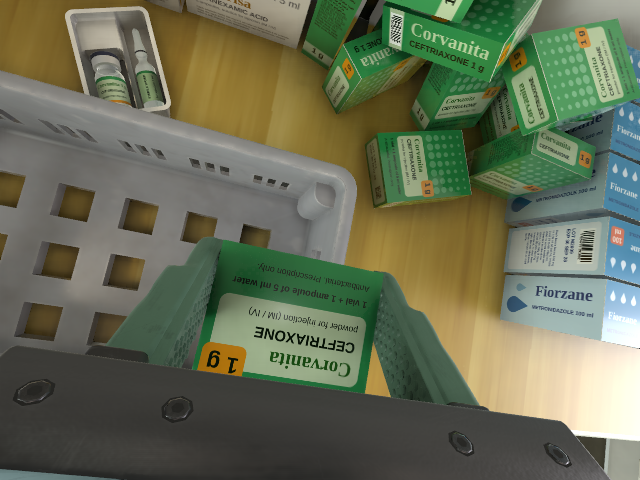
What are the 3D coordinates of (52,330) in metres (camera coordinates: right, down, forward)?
(-0.212, 0.072, 0.259)

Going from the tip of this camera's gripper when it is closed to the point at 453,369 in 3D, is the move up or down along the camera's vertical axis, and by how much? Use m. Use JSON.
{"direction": "down", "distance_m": 0.024}

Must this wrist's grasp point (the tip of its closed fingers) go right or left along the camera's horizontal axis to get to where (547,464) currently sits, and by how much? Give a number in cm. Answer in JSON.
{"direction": "right", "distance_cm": 5.2}

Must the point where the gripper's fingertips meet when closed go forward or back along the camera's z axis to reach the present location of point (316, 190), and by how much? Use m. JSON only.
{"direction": "forward", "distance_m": 0.086}

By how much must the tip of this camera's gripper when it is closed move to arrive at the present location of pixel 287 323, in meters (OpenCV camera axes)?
(-0.002, 0.017, -0.023)

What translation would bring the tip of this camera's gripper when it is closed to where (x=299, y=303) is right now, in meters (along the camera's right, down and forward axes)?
(0.002, 0.010, -0.021)

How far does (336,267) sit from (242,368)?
0.173ft

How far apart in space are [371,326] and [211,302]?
6.4cm

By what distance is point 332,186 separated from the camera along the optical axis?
24.0 cm

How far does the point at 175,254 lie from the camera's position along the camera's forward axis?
27.5 cm

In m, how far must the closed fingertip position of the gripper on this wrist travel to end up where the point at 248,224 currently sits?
0.153

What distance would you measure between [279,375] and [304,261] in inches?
1.76

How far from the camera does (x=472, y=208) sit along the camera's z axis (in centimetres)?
36.9

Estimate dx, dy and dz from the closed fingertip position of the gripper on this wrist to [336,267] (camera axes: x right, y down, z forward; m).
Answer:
(0.017, -0.004, -0.016)

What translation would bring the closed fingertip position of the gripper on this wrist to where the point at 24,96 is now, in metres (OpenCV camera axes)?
(-0.154, -0.095, 0.031)

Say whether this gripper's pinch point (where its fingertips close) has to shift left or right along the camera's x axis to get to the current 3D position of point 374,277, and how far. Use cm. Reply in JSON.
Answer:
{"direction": "right", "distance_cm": 3.3}

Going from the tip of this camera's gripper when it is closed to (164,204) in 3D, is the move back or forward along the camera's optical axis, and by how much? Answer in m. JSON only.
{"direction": "forward", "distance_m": 0.124}

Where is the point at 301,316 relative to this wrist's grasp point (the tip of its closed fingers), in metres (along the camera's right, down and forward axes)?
(0.003, 0.015, -0.022)

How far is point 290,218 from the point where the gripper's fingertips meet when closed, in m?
0.156

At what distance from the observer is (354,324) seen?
0.438ft
